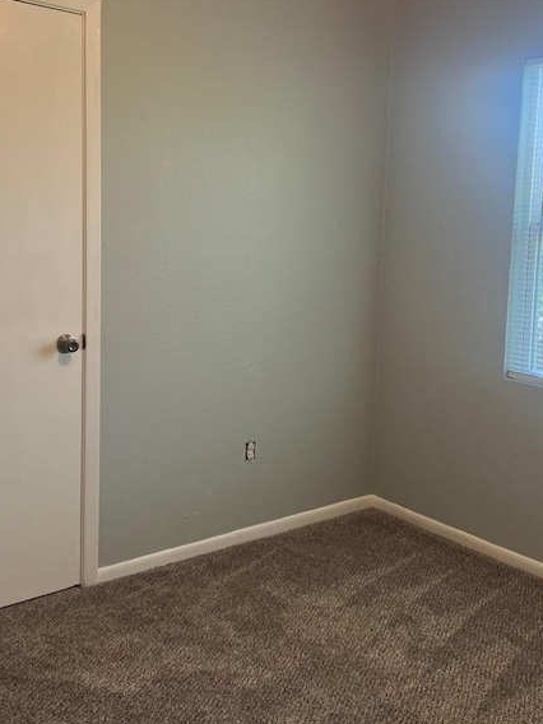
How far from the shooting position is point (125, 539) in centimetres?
326

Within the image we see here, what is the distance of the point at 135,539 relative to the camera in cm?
328

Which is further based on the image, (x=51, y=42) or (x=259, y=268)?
(x=259, y=268)

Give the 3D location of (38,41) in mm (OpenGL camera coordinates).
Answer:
(-796, 1101, -2720)

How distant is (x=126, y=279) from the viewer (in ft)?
10.1

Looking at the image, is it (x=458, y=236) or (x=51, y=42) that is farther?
(x=458, y=236)

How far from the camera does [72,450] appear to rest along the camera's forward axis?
305 centimetres

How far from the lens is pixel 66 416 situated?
3.01 m

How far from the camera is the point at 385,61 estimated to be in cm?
372

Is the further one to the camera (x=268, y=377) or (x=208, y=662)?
(x=268, y=377)

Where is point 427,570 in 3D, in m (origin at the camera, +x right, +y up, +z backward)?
(0.66, -0.88, -3.36)

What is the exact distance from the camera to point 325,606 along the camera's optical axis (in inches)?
120

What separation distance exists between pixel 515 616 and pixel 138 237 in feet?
6.68

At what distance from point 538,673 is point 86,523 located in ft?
5.67

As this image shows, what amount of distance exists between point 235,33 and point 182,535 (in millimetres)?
2105

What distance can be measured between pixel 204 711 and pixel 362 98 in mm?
2679

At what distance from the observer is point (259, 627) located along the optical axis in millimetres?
2886

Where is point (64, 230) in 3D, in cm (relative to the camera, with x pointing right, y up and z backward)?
(-74, 48, -288)

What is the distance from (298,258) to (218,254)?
0.44 metres

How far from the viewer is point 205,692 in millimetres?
2508

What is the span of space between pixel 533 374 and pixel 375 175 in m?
1.24
